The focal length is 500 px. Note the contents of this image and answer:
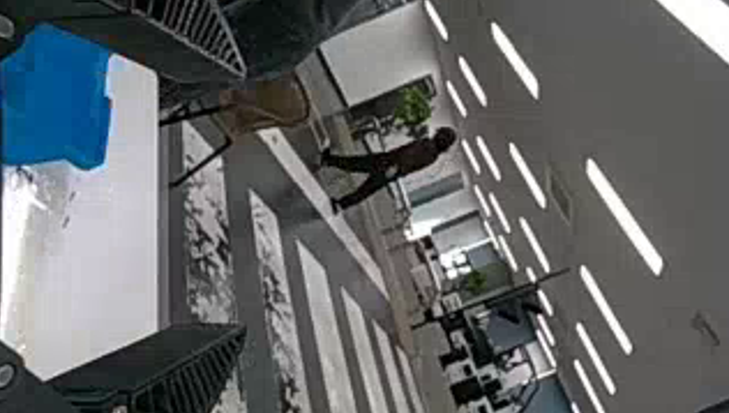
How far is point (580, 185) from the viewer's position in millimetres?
5252

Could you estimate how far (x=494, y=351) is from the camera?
8386 millimetres

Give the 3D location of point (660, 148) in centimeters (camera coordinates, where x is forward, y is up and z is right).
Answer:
(325.4, 40.1, 205.6)

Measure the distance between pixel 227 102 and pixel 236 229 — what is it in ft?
3.096

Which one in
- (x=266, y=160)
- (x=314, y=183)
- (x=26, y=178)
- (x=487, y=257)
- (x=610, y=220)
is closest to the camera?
(x=26, y=178)

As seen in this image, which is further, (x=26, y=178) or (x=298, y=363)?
(x=298, y=363)

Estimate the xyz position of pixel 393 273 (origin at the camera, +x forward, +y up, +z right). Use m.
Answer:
(7.302, -0.970, 0.436)

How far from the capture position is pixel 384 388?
4.685 m

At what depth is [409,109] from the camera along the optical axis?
23.500 feet

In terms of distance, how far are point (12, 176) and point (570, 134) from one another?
200.45 inches

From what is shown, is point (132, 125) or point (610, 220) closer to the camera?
point (132, 125)

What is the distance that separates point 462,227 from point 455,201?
1.319ft

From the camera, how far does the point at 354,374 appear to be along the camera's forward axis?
3972 mm

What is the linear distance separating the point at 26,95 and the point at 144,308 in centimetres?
26.0

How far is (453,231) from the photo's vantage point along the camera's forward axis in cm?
756.9

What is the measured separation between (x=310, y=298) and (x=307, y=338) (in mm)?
407

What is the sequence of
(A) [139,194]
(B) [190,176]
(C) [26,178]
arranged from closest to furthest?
1. (C) [26,178]
2. (A) [139,194]
3. (B) [190,176]

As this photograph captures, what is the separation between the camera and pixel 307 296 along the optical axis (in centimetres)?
368.6

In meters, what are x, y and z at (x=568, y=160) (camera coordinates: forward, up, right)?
(5.264, 0.505, 2.235)

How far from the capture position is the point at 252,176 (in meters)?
3.650

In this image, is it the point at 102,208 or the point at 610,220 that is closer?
the point at 102,208

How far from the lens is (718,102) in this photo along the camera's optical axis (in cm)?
244.9

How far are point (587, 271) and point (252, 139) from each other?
15.157 feet
